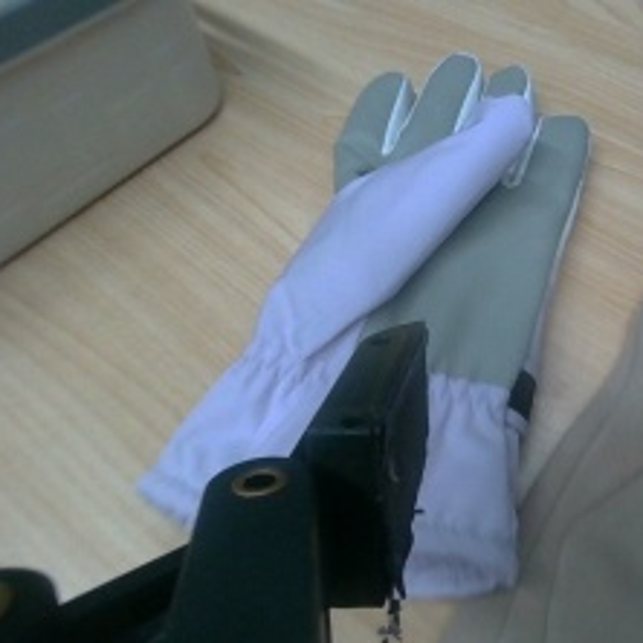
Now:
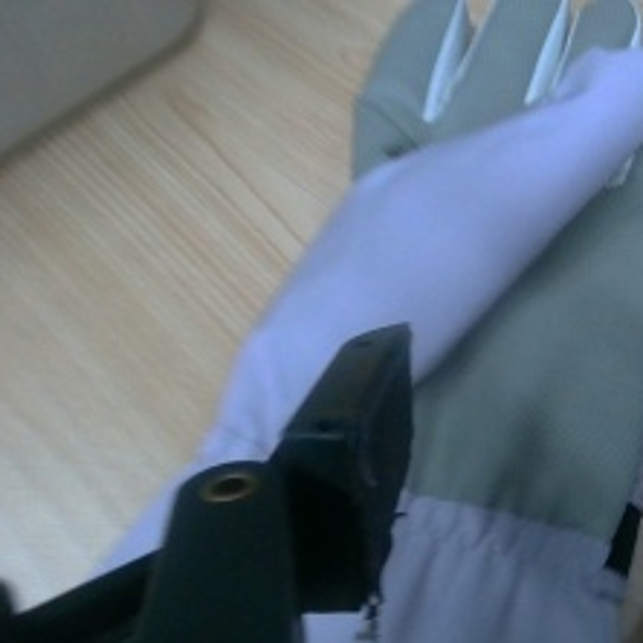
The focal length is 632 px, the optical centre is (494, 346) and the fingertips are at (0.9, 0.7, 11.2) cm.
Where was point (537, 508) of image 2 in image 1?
[462, 371]
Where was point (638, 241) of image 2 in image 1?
[526, 219]
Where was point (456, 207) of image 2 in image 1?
[401, 196]
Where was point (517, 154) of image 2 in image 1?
[439, 162]
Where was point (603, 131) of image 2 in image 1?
[493, 144]
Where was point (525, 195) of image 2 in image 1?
[445, 185]
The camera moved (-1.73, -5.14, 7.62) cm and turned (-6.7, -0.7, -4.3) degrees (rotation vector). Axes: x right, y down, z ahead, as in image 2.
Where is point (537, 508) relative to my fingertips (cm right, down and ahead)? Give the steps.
Match in image 1: (462, 371)
Lens distortion: small
With the camera's turn undone = (462, 371) rotated by (6.7, 0.7, 4.3) degrees = (471, 295)
Disparity in y = 295 − 508 = -213 px
Pixels from centre = 295 − 346 = -51 px
Depth = (focal length × move down − pixels from centre × move ahead) / disparity = (632 × (-5.14) − (-51) × 7.62) / (-213) = (-3248.48 − (-388.62)) / (-213) = -2859.86 / (-213) = 13.4 cm
Right of the camera = (x − centre x) × depth / focal length = (537 − 494) × 13.4 / 632 = 0.9 cm
Down from the camera = (y − centre y) × depth / focal length = (508 − 346) × 13.4 / 632 = 3.4 cm
From the fingertips = (right, down, depth) − fingertips = (0.9, 3.4, 13.4) − (0.9, 0.7, 11.2) = (0.0, 2.7, 2.2) cm
Between the fingers? no
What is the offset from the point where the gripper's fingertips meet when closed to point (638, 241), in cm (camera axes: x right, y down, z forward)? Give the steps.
Match in image 1: (526, 219)
Lens distortion: small
With the camera's turn undone = (526, 219) rotated by (6.7, 0.7, 4.3) degrees = (547, 143)
Disparity in y = 143 − 241 = -98 px
Pixels from centre = 143 − 346 = -203 px
Depth = (focal length × move down − pixels from centre × move ahead) / disparity = (632 × (-5.14) − (-203) × 7.62) / (-98) = (-3248.48 − (-1546.86)) / (-98) = -1701.62 / (-98) = 17.4 cm
Right of the camera = (x − centre x) × depth / focal length = (638 − 494) × 17.4 / 632 = 4.0 cm
Down from the camera = (y − centre y) × depth / focal length = (241 − 346) × 17.4 / 632 = -2.9 cm
From the fingertips = (right, down, depth) − fingertips = (4.0, -2.9, 17.4) − (0.9, 0.7, 11.2) = (3.1, -3.6, 6.2) cm
Between the fingers? no
